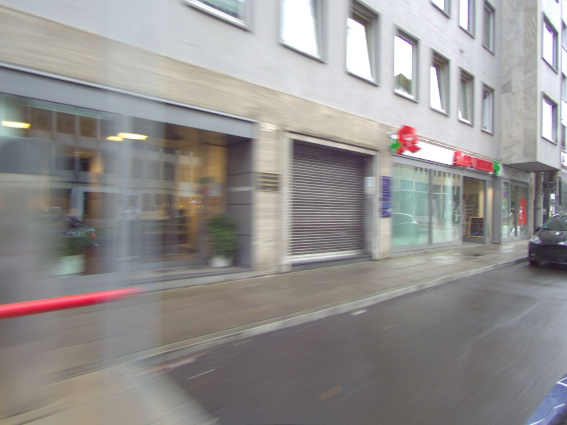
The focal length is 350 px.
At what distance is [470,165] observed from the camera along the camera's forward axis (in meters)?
13.0

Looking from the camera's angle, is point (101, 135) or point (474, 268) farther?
point (101, 135)

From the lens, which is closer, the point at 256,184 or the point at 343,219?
the point at 256,184

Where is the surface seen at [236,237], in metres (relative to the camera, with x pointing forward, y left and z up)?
(7.11, 0.94, -0.48)

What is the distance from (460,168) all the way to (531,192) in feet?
27.4

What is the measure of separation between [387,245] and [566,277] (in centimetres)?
441

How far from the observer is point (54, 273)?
5212mm

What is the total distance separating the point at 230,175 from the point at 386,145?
4589 mm

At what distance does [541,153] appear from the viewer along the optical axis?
14.6 m

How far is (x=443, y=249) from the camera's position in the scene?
463 inches

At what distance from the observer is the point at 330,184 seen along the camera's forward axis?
8.61m

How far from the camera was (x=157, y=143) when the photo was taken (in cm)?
1014

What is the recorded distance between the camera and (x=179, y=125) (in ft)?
19.4

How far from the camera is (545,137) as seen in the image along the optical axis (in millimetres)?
15043

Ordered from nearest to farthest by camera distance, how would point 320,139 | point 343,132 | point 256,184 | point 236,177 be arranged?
1. point 256,184
2. point 236,177
3. point 320,139
4. point 343,132

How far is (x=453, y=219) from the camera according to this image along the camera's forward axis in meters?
12.7

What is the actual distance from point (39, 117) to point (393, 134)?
27.9 feet

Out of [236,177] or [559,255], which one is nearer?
[236,177]

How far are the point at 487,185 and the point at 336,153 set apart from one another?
9.06 metres

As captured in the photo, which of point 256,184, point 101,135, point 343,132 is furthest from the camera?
point 101,135

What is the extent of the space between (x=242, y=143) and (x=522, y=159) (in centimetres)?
1348

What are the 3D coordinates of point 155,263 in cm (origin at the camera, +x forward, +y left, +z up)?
(663, 240, -92)

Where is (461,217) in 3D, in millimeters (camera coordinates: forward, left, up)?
(15149, -7709, -194)
